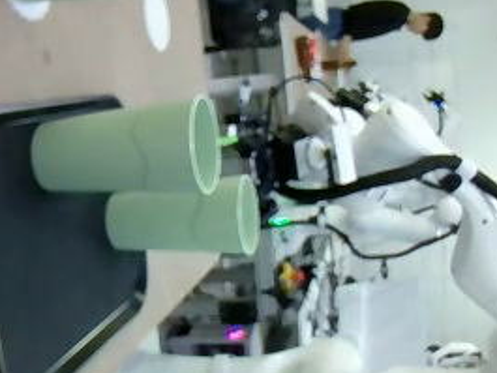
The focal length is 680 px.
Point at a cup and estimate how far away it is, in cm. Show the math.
Location: (167, 222)
Edge pixels: (105, 215), (259, 215)
Apparent size = 259 − 105 = 154 px
Actual size ≈ 17.1 cm
Depth = focal length × actual size / apparent size = 680 × 17.1 / 154 = 75.5 cm
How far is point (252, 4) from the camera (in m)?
3.185
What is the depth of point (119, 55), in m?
0.833
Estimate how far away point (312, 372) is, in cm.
103.6
